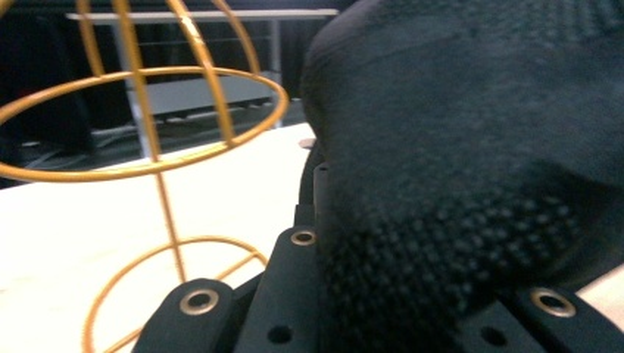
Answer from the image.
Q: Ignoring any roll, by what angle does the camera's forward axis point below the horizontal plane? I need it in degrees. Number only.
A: 30
